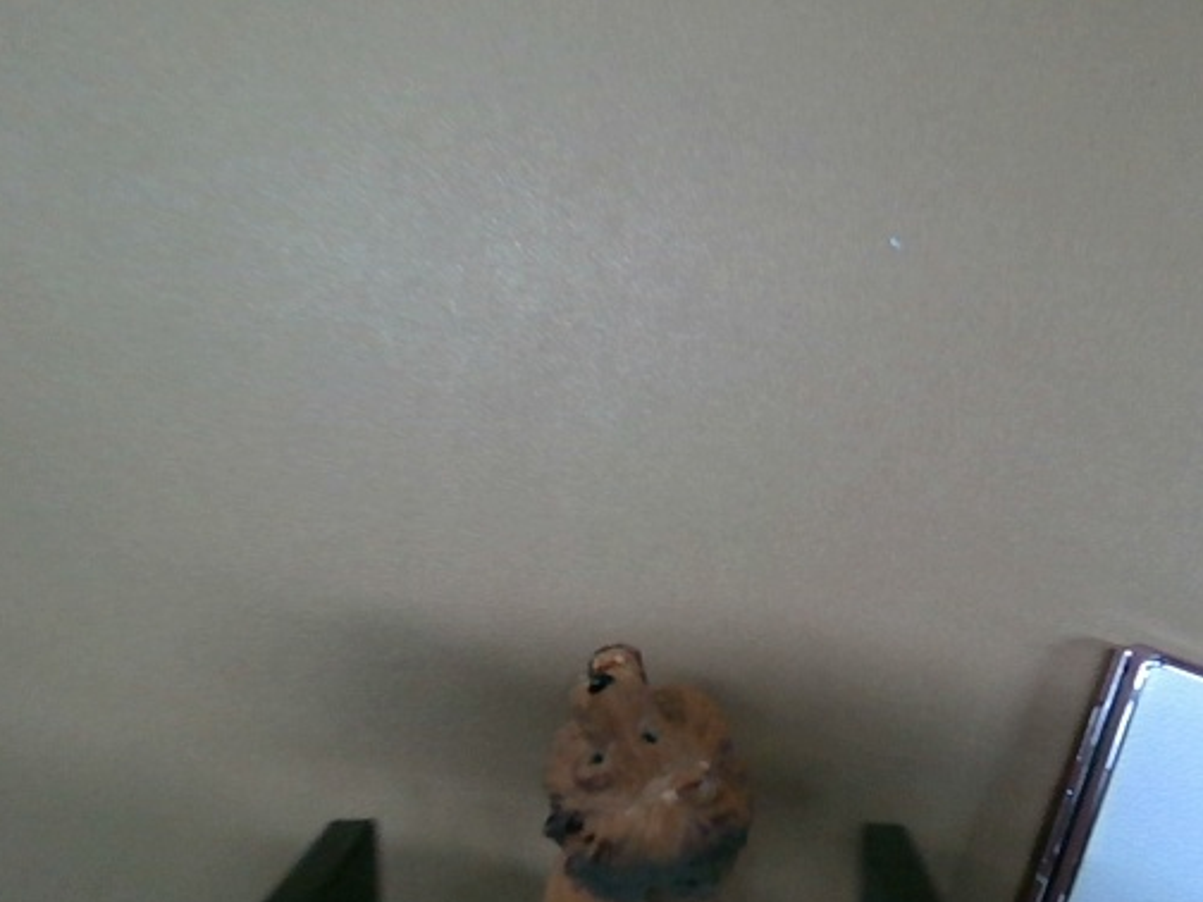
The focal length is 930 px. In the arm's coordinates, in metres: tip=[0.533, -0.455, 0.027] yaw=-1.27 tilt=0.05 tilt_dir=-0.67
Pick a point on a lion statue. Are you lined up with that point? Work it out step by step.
Lion statue: pixel (636, 838)
Spot straight below the gripper: (620, 853)
Offset right in the image ≈ 0.004 m
Offset up in the image ≈ 0.011 m
Image right, in the arm's axes = (cos(yaw), sin(yaw)) = (cos(-1.27), sin(-1.27)) = (0.296, -0.955)
Image up, in the arm's axes = (-sin(yaw), cos(yaw)) = (0.955, 0.296)
Move = offset right × image right + offset up × image up = 0.004 × (0.296, -0.955) + 0.011 × (0.955, 0.296) = (0.012, -0.001) m
Goal = tip + move = (0.533, -0.455) + (0.012, -0.001) = (0.545, -0.456) m
Length of the move = √(0.012² + (-0.001)²) = 0.012 m
Lined up (within 0.02 m)? 0.012 < 0.02, so yes
